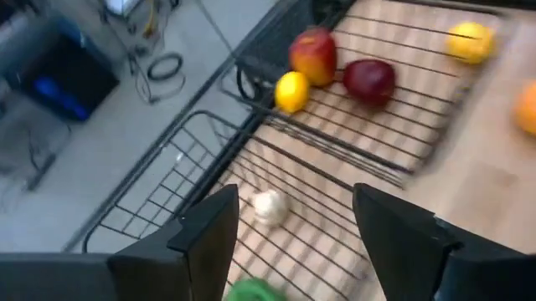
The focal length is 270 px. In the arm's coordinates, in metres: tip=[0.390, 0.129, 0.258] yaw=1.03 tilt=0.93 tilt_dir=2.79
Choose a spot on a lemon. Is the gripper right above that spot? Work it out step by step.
Lemon: pixel (291, 90)
Where the gripper would land: (335, 280)
Error right in the image ≈ -0.029 m
Error up in the image ≈ 0.264 m
Image right, in the arm's axes = (cos(yaw), sin(yaw)) = (cos(1.03), sin(1.03)) = (0.515, 0.857)
Image up, in the arm's axes = (-sin(yaw), cos(yaw)) = (-0.857, 0.515)
Move = error right × image right + error up × image up = -0.029 × (0.515, 0.857) + 0.264 × (-0.857, 0.515) = (-0.241, 0.111) m
Goal = tip + move = (0.390, 0.129) + (-0.241, 0.111) = (0.149, 0.240) m
Length of the move = √((-0.241)² + 0.111²) = 0.265 m
Lined up (within 0.02 m)? 0.265 ≥ 0.02, so no
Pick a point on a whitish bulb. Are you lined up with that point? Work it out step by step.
Whitish bulb: pixel (268, 207)
Where the gripper would land: (335, 280)
Error right in the image ≈ -0.072 m
Error up in the image ≈ 0.084 m
Image right, in the arm's axes = (cos(yaw), sin(yaw)) = (cos(1.03), sin(1.03)) = (0.515, 0.857)
Image up, in the arm's axes = (-sin(yaw), cos(yaw)) = (-0.857, 0.515)
Move = error right × image right + error up × image up = -0.072 × (0.515, 0.857) + 0.084 × (-0.857, 0.515) = (-0.109, -0.018) m
Goal = tip + move = (0.390, 0.129) + (-0.109, -0.018) = (0.281, 0.111) m
Length of the move = √((-0.109)² + (-0.018)²) = 0.110 m
Lined up (within 0.02 m)? 0.110 ≥ 0.02, so no
